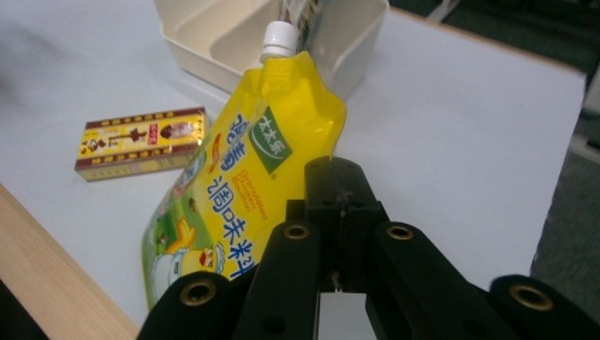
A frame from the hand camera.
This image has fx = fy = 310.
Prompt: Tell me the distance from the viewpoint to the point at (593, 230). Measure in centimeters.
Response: 94.5 centimeters

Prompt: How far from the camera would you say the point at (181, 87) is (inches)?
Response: 14.8 inches

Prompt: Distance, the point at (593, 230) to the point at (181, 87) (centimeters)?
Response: 123.4 centimeters

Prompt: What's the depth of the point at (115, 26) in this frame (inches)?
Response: 17.6 inches

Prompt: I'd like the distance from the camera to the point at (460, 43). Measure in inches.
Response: 16.4 inches

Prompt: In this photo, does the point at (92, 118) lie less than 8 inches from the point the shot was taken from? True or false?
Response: false

